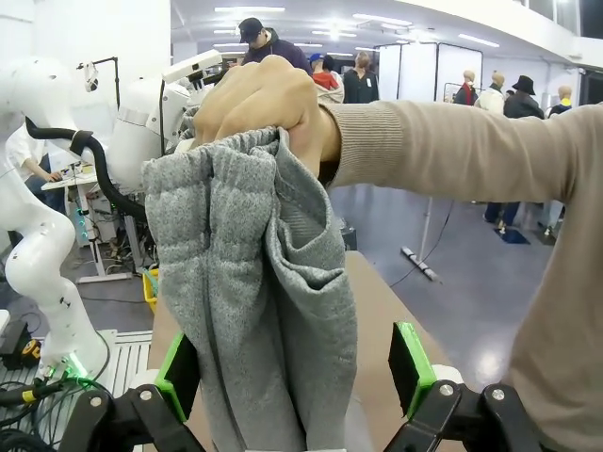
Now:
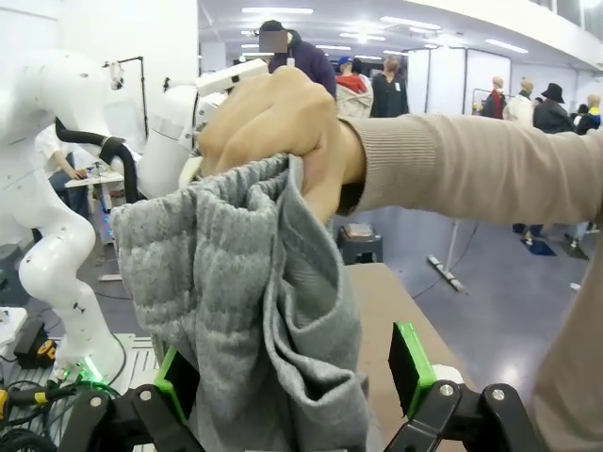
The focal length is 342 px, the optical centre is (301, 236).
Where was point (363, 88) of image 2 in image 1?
[334, 84]
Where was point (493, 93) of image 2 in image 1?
[464, 87]
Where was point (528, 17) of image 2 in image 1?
[499, 12]
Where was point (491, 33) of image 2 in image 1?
[463, 28]
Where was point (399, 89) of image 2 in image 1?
[370, 85]
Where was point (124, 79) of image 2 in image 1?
[98, 80]
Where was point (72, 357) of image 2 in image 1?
[57, 354]
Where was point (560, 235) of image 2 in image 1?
[533, 224]
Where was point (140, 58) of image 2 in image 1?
[115, 59]
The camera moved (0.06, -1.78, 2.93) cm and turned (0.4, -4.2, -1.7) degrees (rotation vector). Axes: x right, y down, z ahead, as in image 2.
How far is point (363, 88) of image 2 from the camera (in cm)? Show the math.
Match in image 1: (334, 84)
Lens distortion: too large to triangulate
Estimated depth ~ 379.9 cm
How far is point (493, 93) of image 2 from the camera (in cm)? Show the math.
Match in image 1: (464, 87)
Lens distortion: too large to triangulate
Estimated depth ~ 327.4 cm
